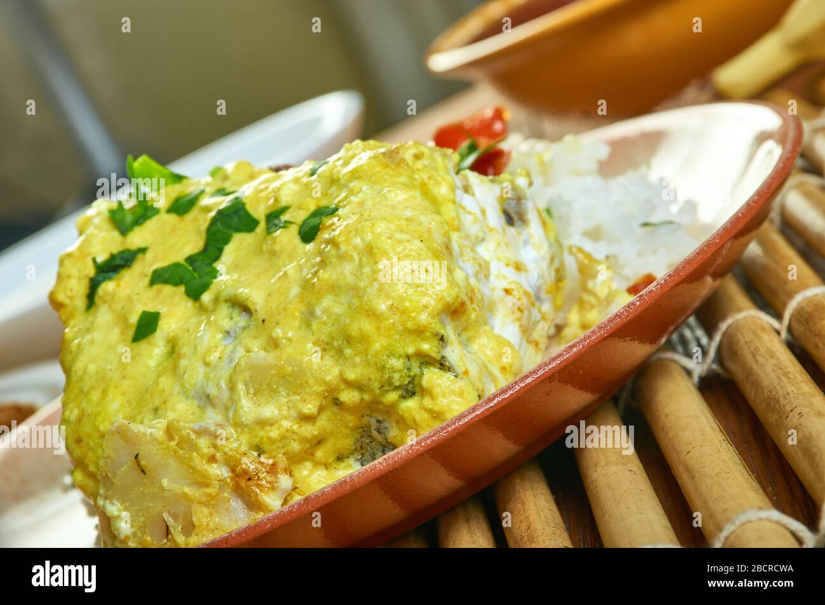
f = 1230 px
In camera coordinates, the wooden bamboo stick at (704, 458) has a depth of 0.245 meters.
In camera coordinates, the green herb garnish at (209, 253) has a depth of 0.282 meters.
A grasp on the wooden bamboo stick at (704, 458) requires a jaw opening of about 0.013 meters.
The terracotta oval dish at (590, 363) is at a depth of 0.247 meters.
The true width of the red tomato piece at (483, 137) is 0.022 meters.
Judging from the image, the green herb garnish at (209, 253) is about 0.024 meters long.
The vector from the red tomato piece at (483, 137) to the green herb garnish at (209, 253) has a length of 0.152 meters.
